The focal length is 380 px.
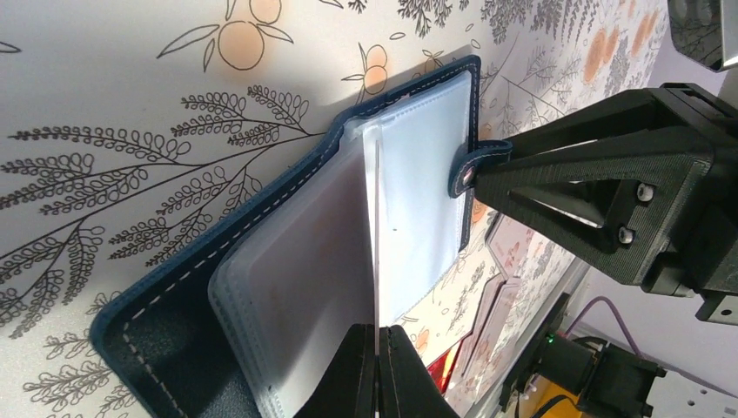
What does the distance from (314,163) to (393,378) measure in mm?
64

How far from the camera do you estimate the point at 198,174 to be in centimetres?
8.8

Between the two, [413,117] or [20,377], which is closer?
[20,377]

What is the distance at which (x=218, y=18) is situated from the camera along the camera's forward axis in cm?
8.0

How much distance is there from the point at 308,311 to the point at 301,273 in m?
0.01

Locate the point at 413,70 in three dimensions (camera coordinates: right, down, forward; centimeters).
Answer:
(1.5, -4.9, 13.4)

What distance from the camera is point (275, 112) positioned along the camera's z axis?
0.322 ft

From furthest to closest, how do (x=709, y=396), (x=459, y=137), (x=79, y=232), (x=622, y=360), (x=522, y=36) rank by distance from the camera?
(x=622, y=360)
(x=709, y=396)
(x=522, y=36)
(x=459, y=137)
(x=79, y=232)

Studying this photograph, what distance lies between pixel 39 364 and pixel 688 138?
7.81 inches

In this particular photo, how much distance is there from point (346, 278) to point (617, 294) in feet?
2.67

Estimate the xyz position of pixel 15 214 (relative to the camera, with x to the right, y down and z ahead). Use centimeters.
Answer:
(-6.3, 0.1, 6.6)

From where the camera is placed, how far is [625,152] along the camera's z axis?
0.14m

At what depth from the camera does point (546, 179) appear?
0.16 m

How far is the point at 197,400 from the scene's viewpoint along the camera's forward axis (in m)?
0.09

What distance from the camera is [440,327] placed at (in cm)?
24.2

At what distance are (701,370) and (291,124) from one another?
92.1 cm

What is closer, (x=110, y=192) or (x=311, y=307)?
(x=110, y=192)

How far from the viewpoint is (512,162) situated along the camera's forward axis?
16.6 centimetres

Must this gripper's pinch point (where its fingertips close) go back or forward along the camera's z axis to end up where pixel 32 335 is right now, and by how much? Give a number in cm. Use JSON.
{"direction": "back", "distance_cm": 2.1}

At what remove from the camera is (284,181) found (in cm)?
10.4

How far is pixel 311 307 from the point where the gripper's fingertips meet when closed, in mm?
26

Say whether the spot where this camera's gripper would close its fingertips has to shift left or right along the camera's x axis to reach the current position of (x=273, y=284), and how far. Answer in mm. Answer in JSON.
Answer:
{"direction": "left", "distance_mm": 27}

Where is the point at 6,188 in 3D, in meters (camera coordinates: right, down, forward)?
(-0.062, -0.003, 0.064)

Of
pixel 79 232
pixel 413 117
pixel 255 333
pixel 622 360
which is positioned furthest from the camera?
pixel 622 360

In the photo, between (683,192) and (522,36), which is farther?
(522,36)

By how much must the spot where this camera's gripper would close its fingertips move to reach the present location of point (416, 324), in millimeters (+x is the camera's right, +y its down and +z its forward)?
(24, 31, 117)

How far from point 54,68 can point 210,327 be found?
61 mm
